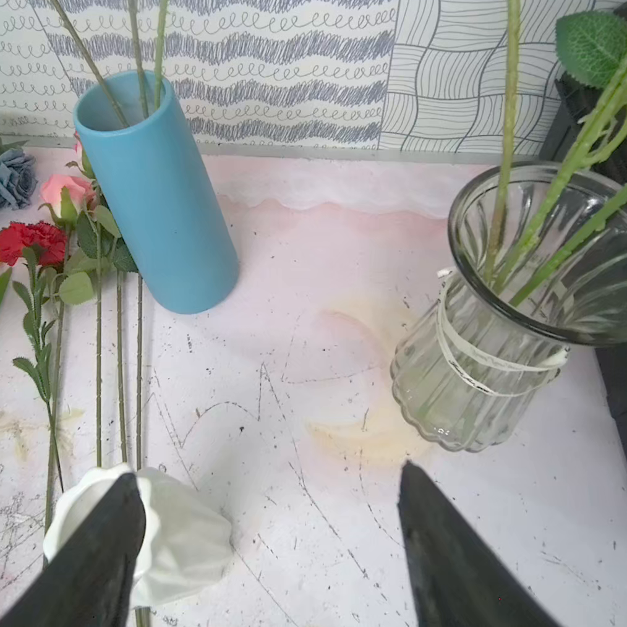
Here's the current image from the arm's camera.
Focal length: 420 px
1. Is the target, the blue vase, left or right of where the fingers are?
left
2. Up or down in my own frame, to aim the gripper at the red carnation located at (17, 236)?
down
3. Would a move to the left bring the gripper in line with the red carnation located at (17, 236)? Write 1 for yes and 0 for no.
1
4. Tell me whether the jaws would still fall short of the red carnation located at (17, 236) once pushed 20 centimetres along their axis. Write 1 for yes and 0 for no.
1
